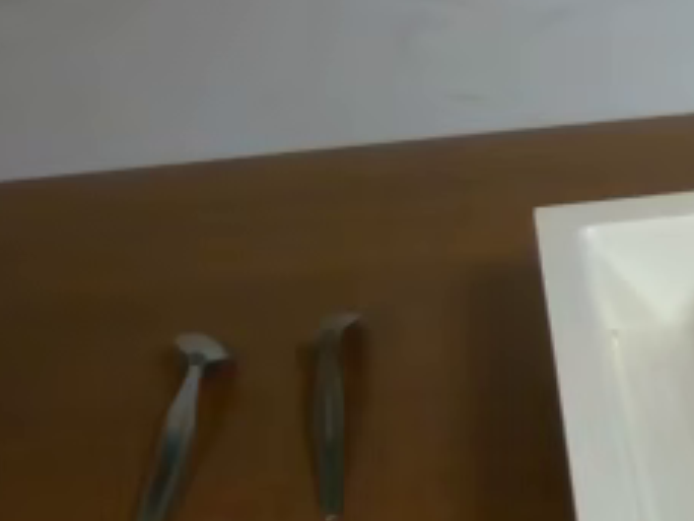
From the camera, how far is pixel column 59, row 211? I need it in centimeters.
Pixel column 59, row 211 sits about 62.5 centimeters away.
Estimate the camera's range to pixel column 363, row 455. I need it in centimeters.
Somewhere near 37.9 centimeters.
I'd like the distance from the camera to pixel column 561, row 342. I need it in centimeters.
Approximately 33.7 centimeters.
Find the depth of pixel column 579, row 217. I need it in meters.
That's 0.406 meters.
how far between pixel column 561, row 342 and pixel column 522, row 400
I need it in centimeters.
It comes to 5.6 centimeters.
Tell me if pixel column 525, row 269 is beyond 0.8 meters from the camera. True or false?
false
